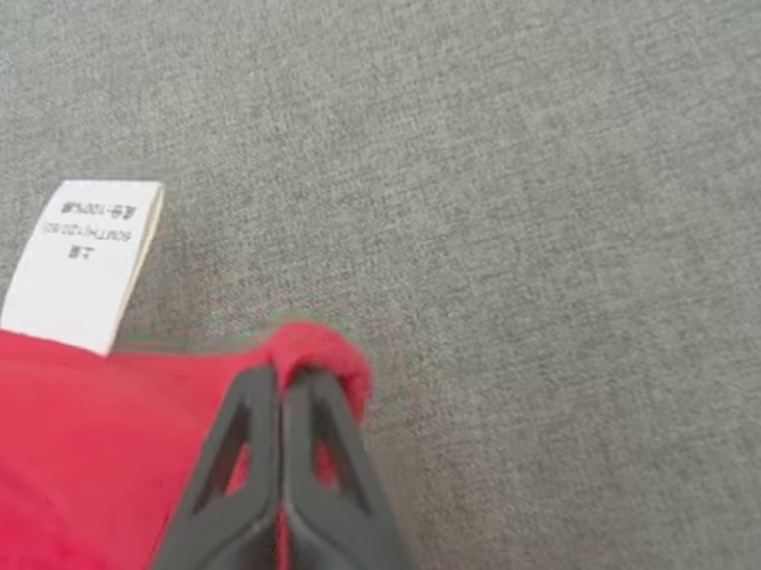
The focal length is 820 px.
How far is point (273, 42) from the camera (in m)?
0.189
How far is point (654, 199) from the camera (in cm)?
14.4
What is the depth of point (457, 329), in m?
0.147
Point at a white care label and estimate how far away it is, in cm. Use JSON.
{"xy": [83, 265], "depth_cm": 14.3}
